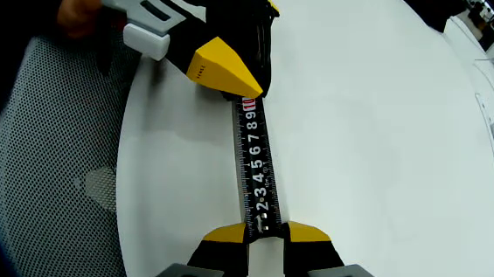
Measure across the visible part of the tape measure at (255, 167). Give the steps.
True size ~ 2.4 cm
Opposite edges: (237, 171), (272, 165)
Apparent size = sqrt((272 - 237)**2 + (171 - 165)**2) = 36 px
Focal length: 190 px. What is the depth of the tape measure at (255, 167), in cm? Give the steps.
Depth = focal length * true size / apparent size = 190 * 2.4 / 36 = 12.7 cm
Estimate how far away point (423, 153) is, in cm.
14.2
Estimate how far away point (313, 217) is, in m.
0.126
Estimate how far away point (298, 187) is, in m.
0.133
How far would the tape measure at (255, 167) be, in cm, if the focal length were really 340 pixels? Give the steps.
Depth = focal length * true size / apparent size = 340 * 2.4 / 36 = 22.7 cm
